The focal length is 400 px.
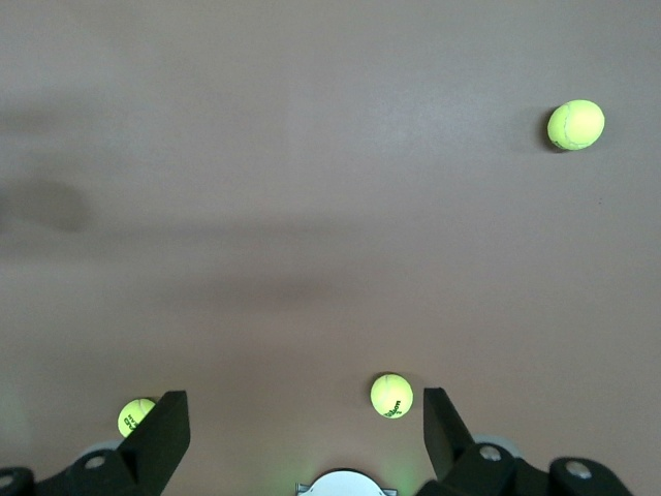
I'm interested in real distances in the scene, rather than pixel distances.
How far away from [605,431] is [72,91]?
104.0 cm

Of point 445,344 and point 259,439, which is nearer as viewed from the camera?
point 445,344

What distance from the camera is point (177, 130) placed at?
624 mm

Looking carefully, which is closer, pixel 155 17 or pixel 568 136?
pixel 568 136

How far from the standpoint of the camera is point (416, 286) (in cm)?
64.7

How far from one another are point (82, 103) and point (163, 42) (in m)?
0.17

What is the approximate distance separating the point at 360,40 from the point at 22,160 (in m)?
0.58

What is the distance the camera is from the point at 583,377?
65.8 centimetres

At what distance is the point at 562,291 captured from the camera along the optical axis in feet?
2.07

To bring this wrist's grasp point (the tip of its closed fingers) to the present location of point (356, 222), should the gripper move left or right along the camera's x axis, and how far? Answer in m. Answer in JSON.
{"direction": "right", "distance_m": 0.048}

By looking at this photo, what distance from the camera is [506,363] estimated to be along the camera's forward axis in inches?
26.13

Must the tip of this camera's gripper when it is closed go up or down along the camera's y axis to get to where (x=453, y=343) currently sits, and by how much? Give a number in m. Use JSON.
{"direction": "down", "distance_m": 0.097}

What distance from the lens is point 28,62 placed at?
0.62 metres

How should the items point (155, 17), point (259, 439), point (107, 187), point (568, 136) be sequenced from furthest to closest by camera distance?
point (259, 439), point (107, 187), point (155, 17), point (568, 136)

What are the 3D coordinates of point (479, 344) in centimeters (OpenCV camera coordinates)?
(24.3, 15.7, 66.0)

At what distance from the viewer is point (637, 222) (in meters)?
0.60

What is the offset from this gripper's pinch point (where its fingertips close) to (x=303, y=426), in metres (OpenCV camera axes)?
(-0.043, 0.260, 0.558)

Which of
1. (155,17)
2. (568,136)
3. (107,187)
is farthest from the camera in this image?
(107,187)

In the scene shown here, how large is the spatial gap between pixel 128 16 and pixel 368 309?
1.909ft

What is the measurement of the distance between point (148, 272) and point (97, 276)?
9.4 centimetres

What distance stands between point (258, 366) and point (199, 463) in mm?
245

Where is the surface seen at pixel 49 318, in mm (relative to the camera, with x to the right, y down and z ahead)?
(-514, 125, 716)

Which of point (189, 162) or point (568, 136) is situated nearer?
point (568, 136)

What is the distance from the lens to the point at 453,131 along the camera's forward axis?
0.59 meters

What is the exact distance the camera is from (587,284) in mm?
624

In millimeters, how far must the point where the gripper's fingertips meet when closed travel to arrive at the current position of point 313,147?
498

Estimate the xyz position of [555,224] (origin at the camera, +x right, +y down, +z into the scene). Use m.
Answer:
(0.340, -0.038, 0.609)
